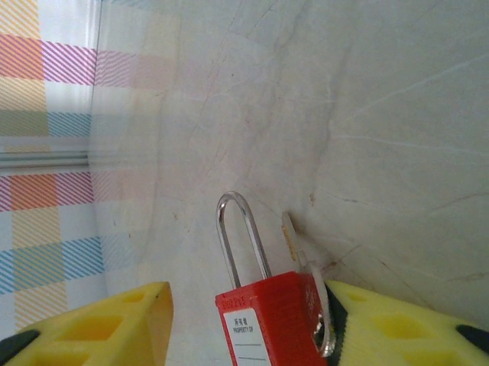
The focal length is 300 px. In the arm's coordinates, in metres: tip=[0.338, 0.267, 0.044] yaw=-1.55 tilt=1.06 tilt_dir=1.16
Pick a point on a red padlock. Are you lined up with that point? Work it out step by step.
Red padlock: pixel (272, 319)
Spot straight below the gripper: (302, 280)
Offset right in the picture ~ -0.004 m
Offset up in the picture ~ -0.013 m
Picture right, in the arm's axes = (cos(yaw), sin(yaw)) = (cos(-1.55), sin(-1.55)) = (0.021, -1.000)
Picture up, in the arm's axes = (-sin(yaw), cos(yaw)) = (1.000, 0.021)
Move = offset right * picture right + offset up * picture up = -0.004 * (0.021, -1.000) + (-0.013) * (1.000, 0.021) = (-0.013, 0.004) m
New position = tip + move = (0.338, 0.267) + (-0.013, 0.004) = (0.325, 0.271) m
Distance to move = sqrt((-0.013)**2 + 0.004**2) = 0.014 m
Lined up (within 0.02 m)? 0.014 < 0.02, so yes
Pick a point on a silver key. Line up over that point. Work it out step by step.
Silver key: pixel (294, 243)
Spot straight below the gripper: (302, 280)
Offset right in the picture ~ -0.009 m
Offset up in the picture ~ 0.010 m
Picture right, in the arm's axes = (cos(yaw), sin(yaw)) = (cos(-1.55), sin(-1.55)) = (0.021, -1.000)
Picture up, in the arm's axes = (-sin(yaw), cos(yaw)) = (1.000, 0.021)
Move = offset right * picture right + offset up * picture up = -0.009 * (0.021, -1.000) + 0.010 * (1.000, 0.021) = (0.010, 0.009) m
New position = tip + move = (0.338, 0.267) + (0.010, 0.009) = (0.348, 0.276) m
Distance to move = sqrt(0.010**2 + 0.009**2) = 0.013 m
Lined up before moving (within 0.02 m)? 0.013 < 0.02, so yes
